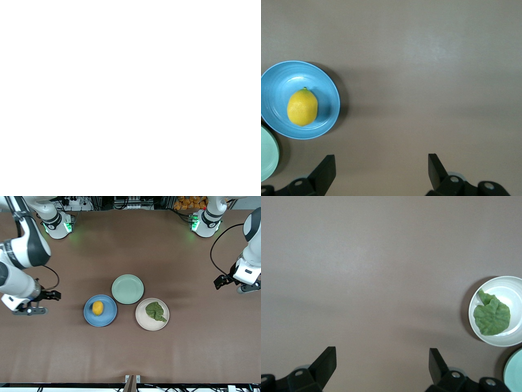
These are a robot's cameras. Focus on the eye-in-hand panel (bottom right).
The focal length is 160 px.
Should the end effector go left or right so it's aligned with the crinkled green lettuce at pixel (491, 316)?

right

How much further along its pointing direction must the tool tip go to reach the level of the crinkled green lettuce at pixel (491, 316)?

roughly 10.9 inches

